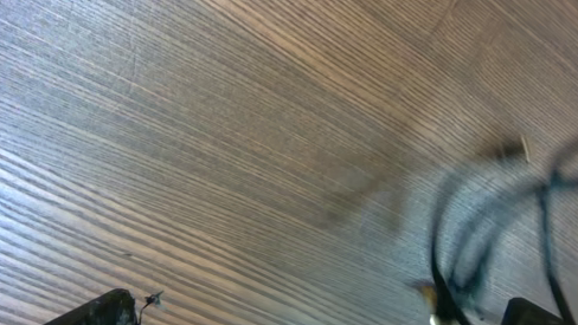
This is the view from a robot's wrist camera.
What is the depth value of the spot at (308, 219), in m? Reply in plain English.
The spot at (308, 219) appears at a camera distance of 0.257 metres.
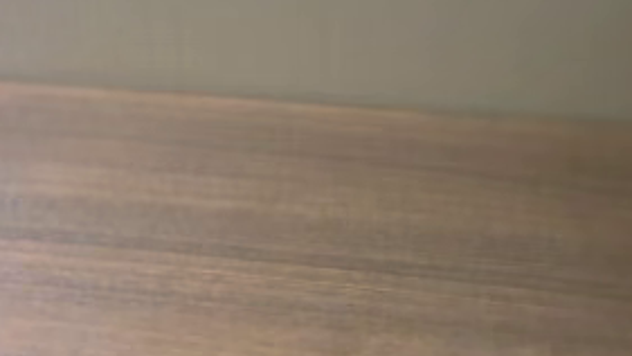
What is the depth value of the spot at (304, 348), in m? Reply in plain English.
The spot at (304, 348) appears at a camera distance of 0.376 metres.
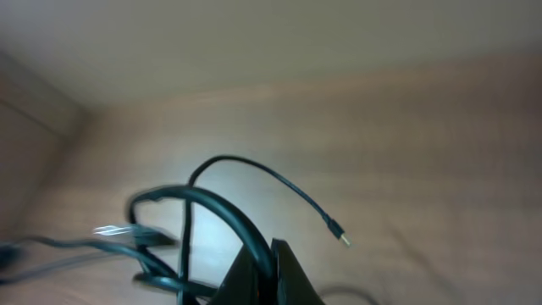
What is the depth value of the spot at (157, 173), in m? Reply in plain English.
The spot at (157, 173) appears at a camera distance of 0.651 metres.
